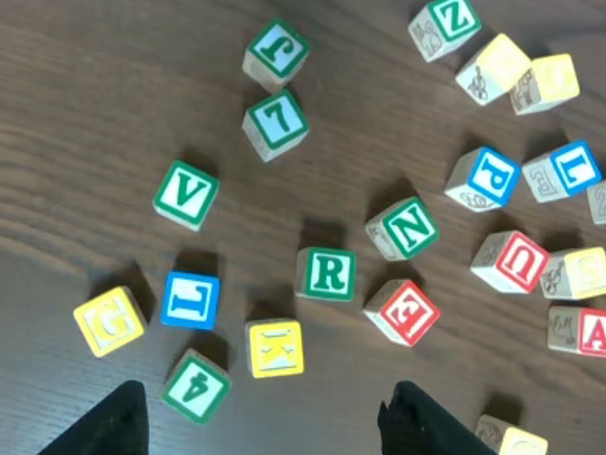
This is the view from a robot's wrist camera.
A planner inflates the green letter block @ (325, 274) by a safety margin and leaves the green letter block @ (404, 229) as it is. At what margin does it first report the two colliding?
2.4 cm
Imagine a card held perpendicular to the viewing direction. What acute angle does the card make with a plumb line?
76°
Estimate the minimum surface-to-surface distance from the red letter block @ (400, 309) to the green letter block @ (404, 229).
1.3 cm
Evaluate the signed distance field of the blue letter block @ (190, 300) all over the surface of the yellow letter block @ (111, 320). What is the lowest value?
0.9 cm
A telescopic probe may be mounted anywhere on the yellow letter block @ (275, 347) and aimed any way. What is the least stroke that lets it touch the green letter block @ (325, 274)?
1.5 cm
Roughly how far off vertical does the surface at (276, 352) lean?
89°
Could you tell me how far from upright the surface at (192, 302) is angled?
90°
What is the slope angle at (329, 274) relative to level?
0°
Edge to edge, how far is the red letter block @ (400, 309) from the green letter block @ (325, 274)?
1.8 cm
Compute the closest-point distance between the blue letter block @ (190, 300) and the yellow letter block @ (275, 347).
1.8 cm
